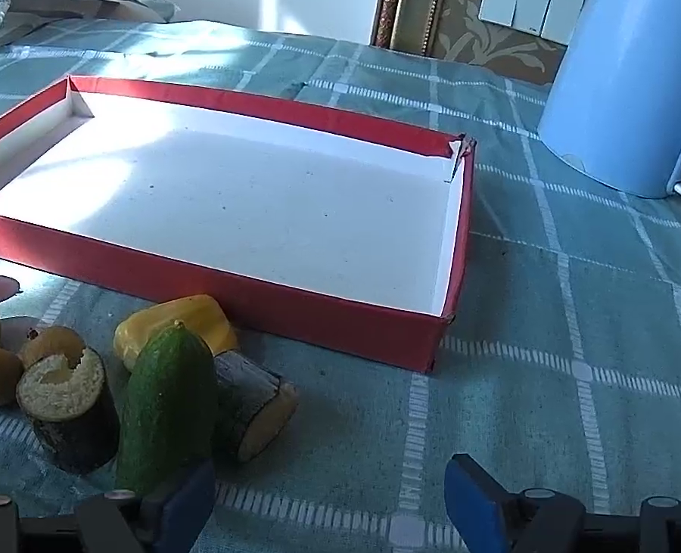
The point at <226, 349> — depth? 233 millimeters or so.
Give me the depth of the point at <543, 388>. The camera is 261 millimeters from the point at <543, 388>.
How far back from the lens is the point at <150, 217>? The camera is 316 millimeters from the point at <150, 217>.
